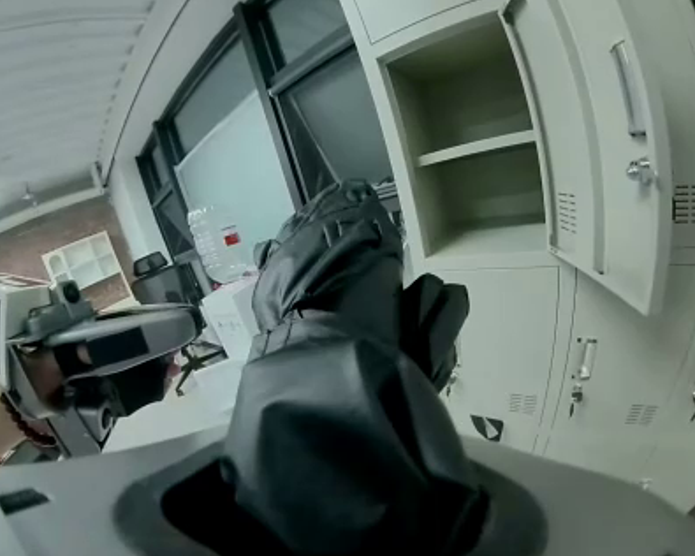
> camera to the spot at 168,108 distance pls
7.0 ft
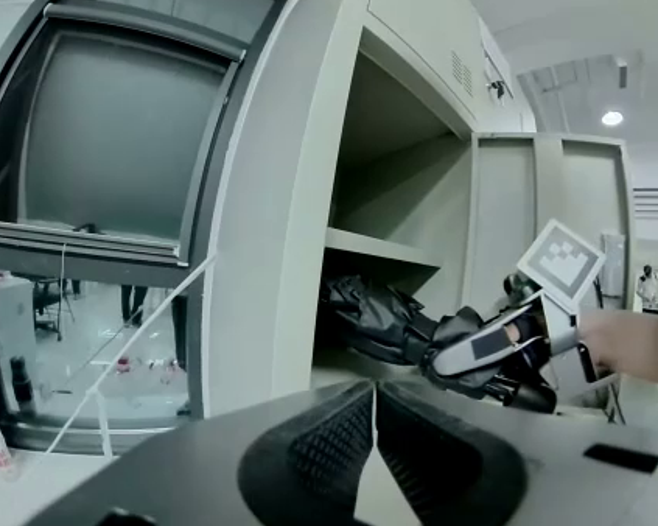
> camera to the spot at 567,117 distance pls
10.2 ft
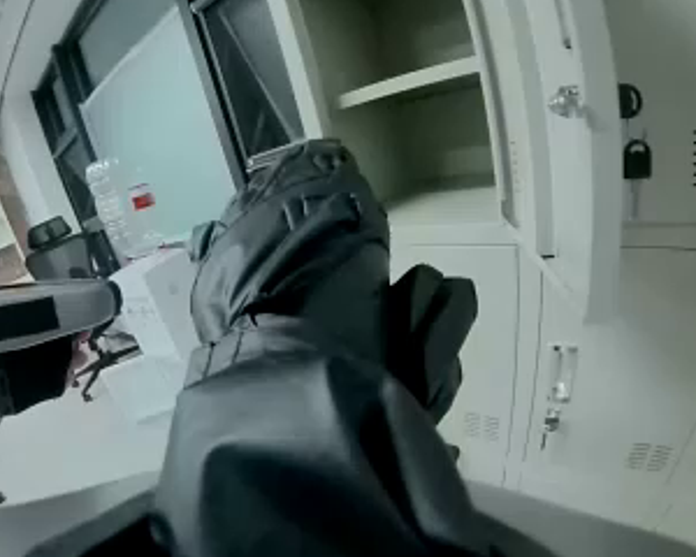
> camera to the spot at 263,12 distance pls
4.1 ft
